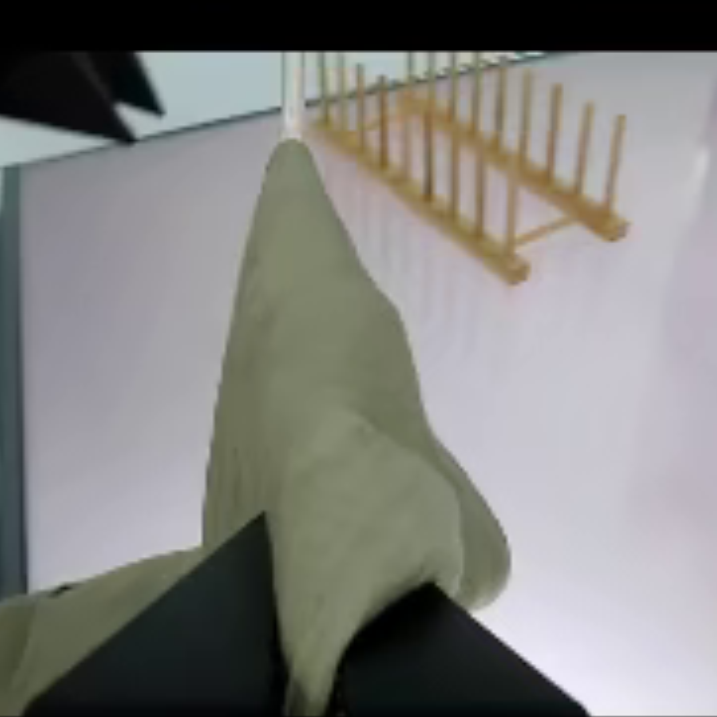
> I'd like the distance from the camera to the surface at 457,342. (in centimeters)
69.5 cm.
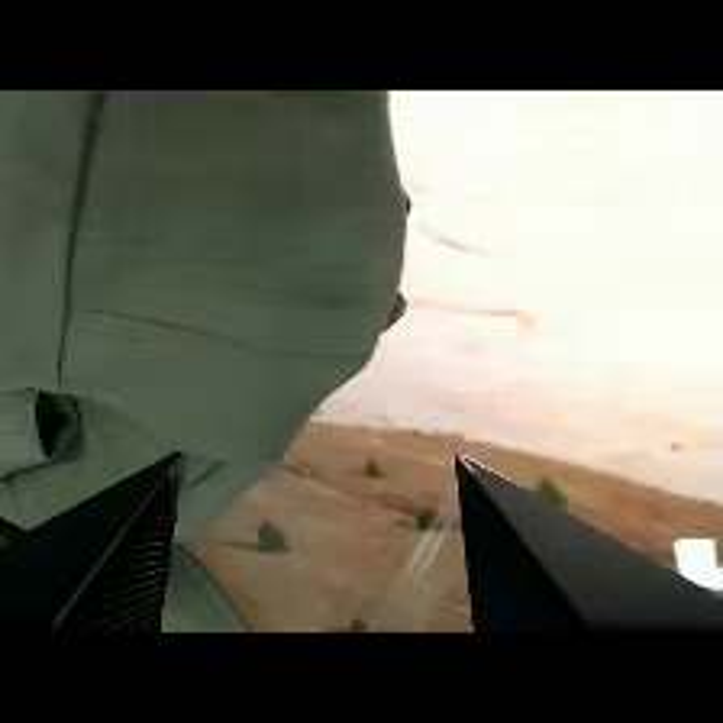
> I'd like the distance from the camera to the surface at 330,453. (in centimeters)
22.6 cm.
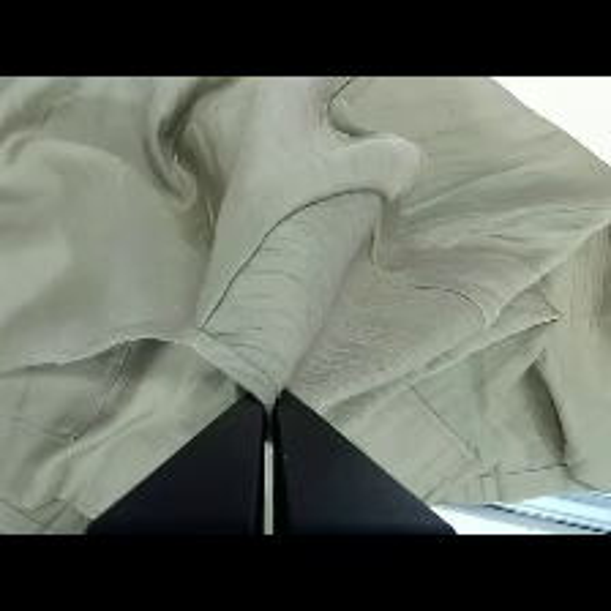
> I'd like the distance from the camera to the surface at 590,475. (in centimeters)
37.6 cm.
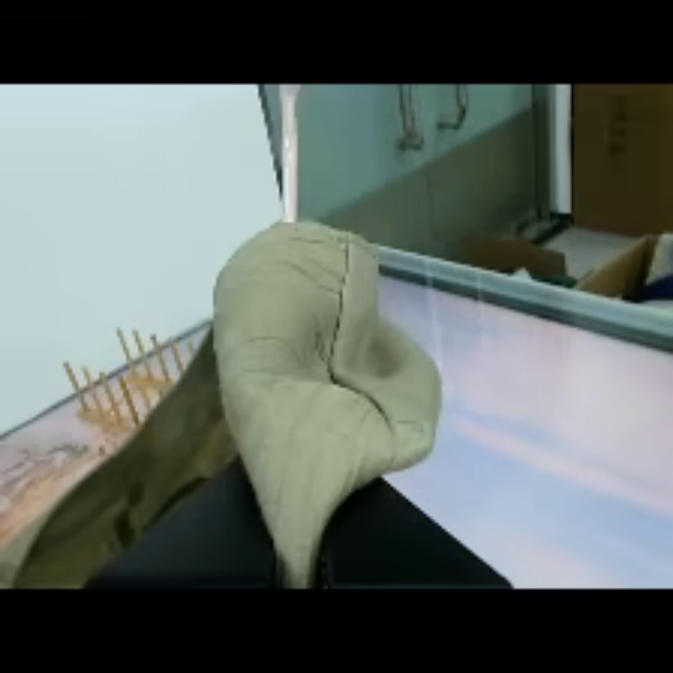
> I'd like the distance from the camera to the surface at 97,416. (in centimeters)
106.0 cm.
